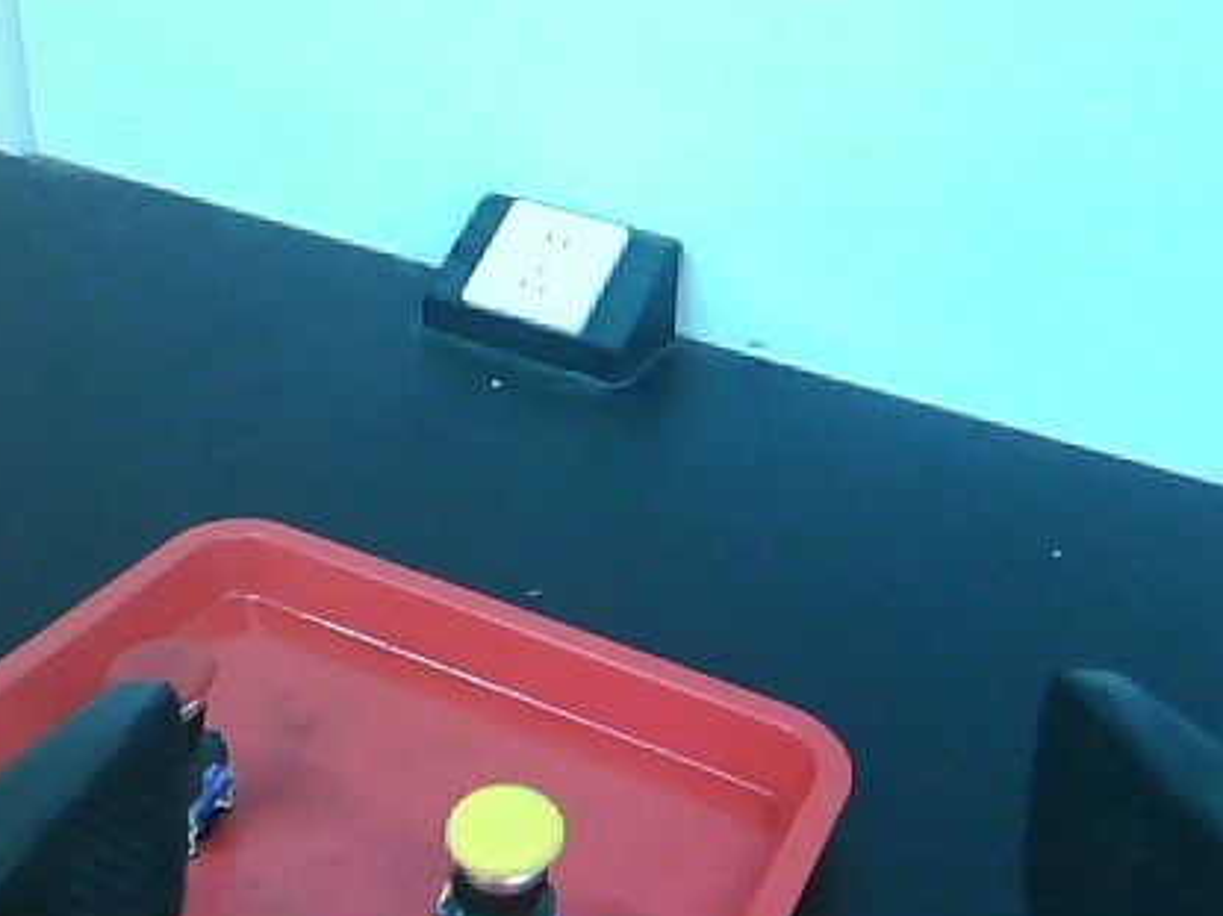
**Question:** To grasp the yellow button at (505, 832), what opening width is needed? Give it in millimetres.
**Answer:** 38 millimetres

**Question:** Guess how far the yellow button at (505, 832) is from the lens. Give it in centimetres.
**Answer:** 47.4 centimetres

